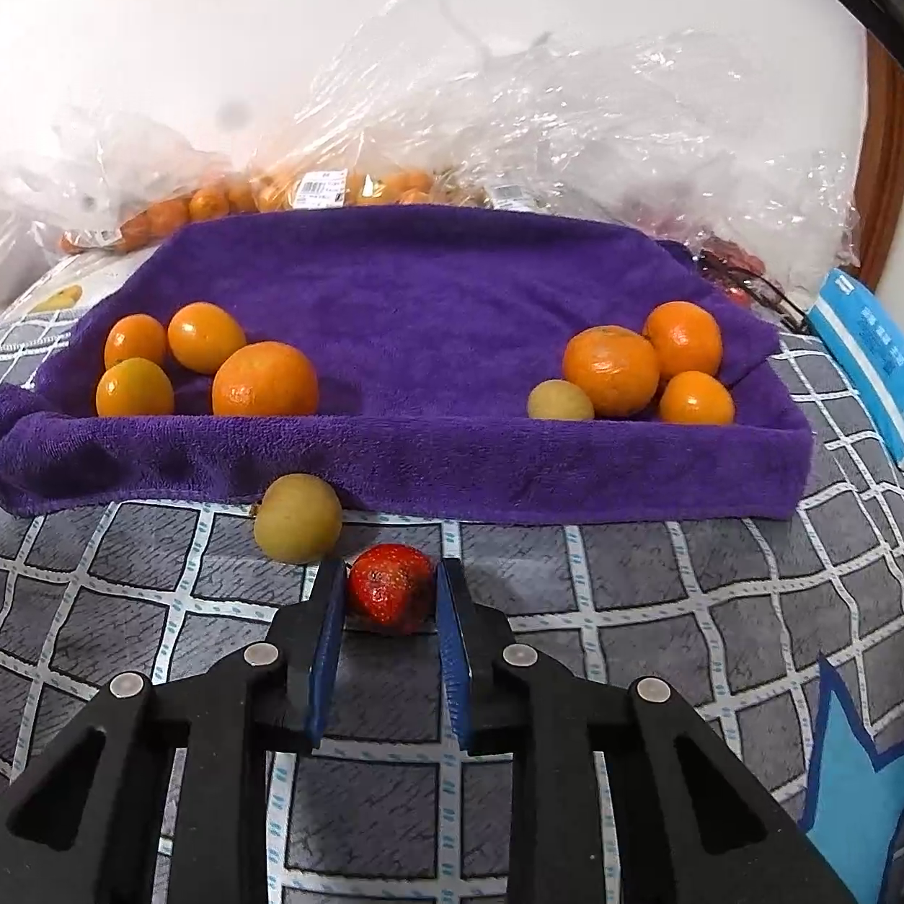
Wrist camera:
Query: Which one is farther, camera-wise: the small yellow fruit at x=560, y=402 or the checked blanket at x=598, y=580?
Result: The small yellow fruit
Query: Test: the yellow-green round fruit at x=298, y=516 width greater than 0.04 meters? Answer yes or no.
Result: No
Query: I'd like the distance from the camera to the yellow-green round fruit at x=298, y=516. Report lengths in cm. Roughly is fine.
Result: 12 centimeters
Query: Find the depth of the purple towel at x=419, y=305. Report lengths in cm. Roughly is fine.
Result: 23 centimeters
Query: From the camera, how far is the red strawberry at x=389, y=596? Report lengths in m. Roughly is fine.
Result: 0.11 meters
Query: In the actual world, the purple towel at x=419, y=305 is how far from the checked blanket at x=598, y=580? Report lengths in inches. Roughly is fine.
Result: 7 inches
